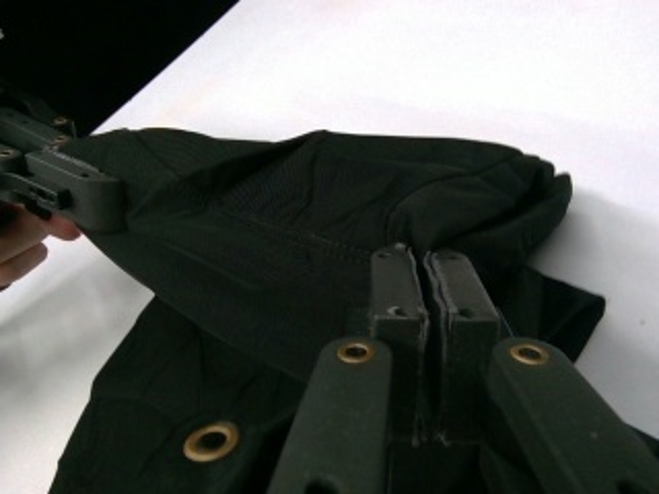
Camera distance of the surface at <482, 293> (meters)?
0.082 m
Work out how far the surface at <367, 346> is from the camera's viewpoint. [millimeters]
71 mm
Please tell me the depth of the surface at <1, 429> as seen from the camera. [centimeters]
30.0 cm
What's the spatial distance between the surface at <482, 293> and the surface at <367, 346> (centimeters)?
2.6 cm
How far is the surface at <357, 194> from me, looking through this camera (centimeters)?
16.9 cm
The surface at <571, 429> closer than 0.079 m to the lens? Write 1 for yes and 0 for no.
1
